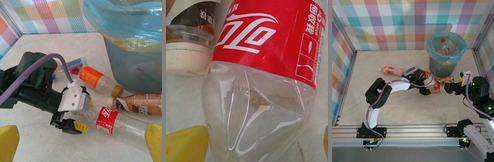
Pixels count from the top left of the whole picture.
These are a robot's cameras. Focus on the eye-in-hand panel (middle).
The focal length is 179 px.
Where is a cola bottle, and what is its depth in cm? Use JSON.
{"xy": [271, 49], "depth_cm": 8.3}
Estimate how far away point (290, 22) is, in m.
0.088
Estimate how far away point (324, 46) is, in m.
0.147
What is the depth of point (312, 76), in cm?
9.1
